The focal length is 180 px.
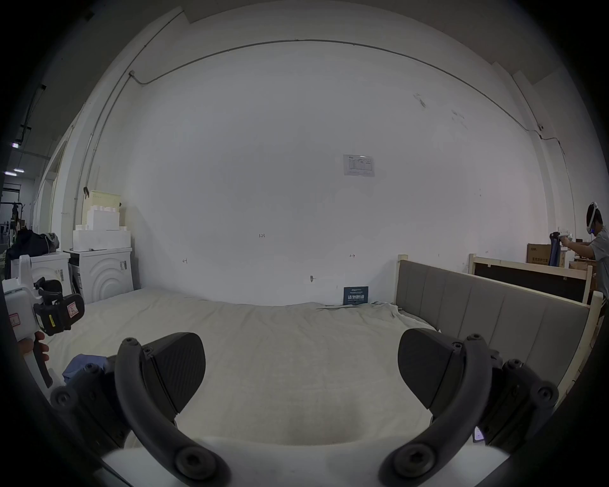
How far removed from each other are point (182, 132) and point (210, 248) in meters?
1.109

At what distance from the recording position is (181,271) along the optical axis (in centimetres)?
119.5

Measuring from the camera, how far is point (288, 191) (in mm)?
1170

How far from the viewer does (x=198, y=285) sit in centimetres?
119.3

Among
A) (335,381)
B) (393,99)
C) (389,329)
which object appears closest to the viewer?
(335,381)

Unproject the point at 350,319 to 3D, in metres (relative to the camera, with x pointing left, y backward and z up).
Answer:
(-0.242, -0.887, -0.403)

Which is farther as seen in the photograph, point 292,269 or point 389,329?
point 292,269

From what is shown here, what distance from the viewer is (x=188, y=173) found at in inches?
46.19

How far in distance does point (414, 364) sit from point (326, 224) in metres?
1.126

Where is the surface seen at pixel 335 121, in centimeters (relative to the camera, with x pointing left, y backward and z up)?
(-23.0, -114.5, 92.5)

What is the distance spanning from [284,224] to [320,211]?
9.83 inches

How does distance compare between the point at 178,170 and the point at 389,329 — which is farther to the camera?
the point at 178,170

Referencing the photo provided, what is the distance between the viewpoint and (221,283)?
3.902ft

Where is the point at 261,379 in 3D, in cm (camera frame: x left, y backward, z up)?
(13.3, -44.3, -41.7)

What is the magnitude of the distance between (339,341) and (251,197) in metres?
1.018

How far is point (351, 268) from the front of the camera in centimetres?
117.8

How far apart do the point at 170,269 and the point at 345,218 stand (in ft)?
4.632

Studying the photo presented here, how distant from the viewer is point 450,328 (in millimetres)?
507

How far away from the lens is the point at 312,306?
1109 mm

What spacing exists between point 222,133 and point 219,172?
1.145ft

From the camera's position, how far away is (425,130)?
112.4cm

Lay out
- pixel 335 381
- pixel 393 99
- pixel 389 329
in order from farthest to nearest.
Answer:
pixel 393 99 → pixel 389 329 → pixel 335 381

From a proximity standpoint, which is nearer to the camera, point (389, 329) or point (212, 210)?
point (389, 329)
